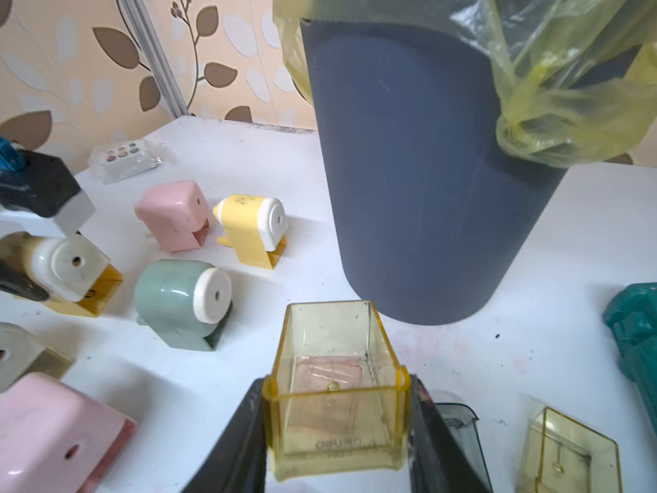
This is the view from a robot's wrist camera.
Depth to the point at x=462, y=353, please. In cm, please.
Around 27 centimetres.
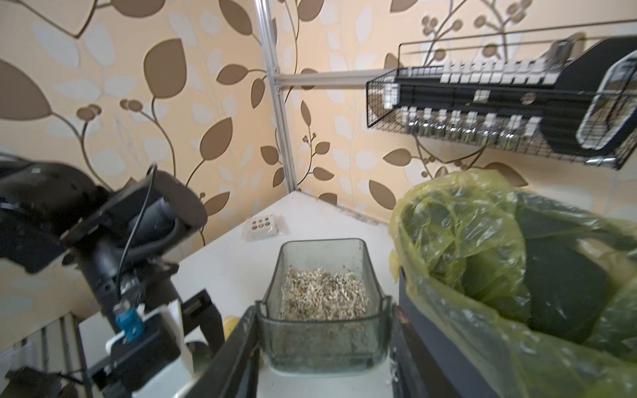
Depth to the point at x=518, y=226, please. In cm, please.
Around 29 centimetres.
